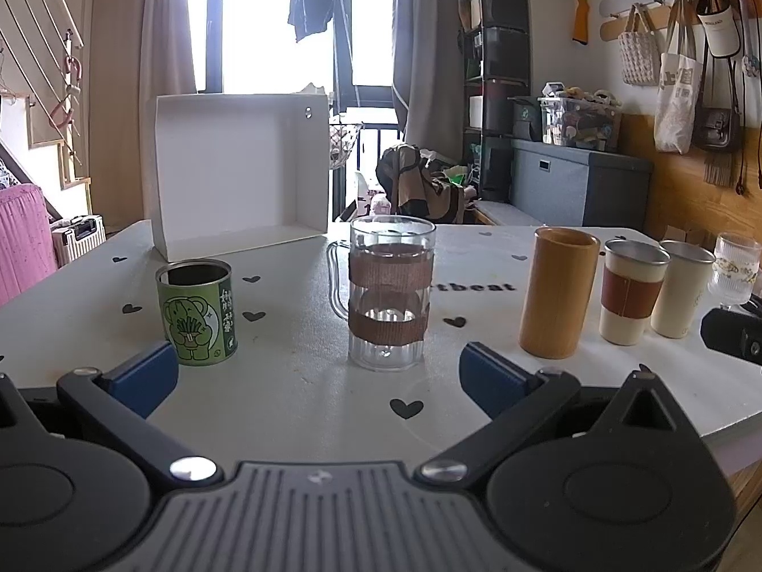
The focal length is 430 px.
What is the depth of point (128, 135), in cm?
266.3
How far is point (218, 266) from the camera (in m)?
0.41
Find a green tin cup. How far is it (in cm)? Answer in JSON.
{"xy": [193, 289], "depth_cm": 35.8}
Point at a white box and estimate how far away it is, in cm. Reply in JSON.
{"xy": [241, 166], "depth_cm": 76.5}
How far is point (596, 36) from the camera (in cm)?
164.7
